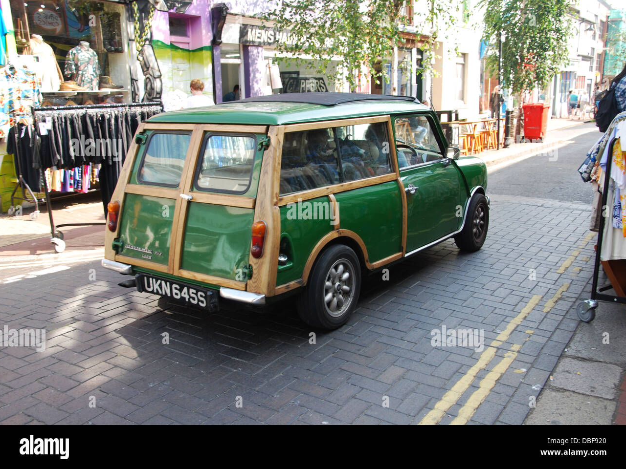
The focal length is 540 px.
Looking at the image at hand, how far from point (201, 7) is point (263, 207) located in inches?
409

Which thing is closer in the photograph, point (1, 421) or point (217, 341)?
point (1, 421)

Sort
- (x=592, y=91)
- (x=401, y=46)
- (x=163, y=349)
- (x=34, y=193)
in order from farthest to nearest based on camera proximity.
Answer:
(x=592, y=91) → (x=401, y=46) → (x=34, y=193) → (x=163, y=349)

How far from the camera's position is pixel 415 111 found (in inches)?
243

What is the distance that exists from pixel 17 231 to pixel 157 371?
5712 millimetres

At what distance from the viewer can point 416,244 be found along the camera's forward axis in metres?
5.97

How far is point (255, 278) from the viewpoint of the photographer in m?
4.21

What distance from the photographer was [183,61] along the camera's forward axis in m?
13.0

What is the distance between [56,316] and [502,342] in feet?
14.0

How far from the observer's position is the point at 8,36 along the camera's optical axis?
9352 mm

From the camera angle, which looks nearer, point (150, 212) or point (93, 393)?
point (93, 393)

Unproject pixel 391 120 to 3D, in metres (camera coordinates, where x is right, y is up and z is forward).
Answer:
(0.82, 1.20, 5.65)

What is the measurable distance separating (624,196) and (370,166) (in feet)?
7.53

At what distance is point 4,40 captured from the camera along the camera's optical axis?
30.2 ft

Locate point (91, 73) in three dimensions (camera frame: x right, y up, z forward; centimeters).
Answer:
(-450, 328, 1092)

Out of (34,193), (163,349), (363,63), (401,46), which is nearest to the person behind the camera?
(163,349)

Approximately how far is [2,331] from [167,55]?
353 inches

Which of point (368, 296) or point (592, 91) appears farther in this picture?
point (592, 91)

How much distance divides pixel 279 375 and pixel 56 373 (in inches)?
69.8

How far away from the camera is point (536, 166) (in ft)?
50.4

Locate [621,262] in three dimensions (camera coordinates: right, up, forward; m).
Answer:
(3.00, -0.27, 5.23)

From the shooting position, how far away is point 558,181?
12.8 meters

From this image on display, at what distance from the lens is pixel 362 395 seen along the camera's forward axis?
389 centimetres
